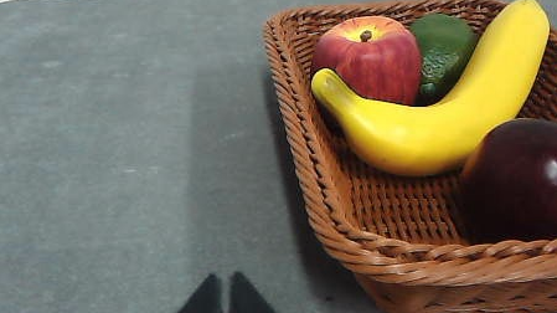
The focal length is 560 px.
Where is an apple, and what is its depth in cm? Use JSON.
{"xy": [372, 51], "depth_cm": 33.6}
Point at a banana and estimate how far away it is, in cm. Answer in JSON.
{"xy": [403, 140], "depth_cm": 30.0}
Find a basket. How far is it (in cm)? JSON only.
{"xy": [510, 278], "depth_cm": 20.3}
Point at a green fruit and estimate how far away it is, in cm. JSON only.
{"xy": [447, 39], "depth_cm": 38.0}
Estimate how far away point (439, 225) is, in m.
0.299
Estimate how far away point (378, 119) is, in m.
0.301
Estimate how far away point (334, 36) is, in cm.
35.4
